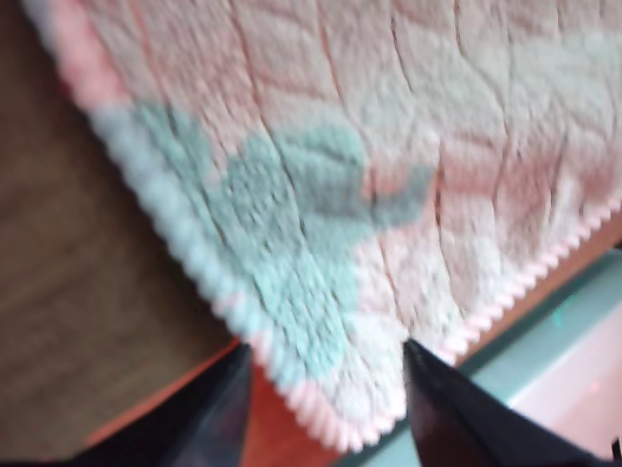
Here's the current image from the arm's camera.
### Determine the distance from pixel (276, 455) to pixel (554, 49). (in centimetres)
Roughly 15.5 centimetres

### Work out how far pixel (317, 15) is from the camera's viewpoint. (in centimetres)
Roughly 13.2 centimetres

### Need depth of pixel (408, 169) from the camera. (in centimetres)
Roughly 15.7 centimetres

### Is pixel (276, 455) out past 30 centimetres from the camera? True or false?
False

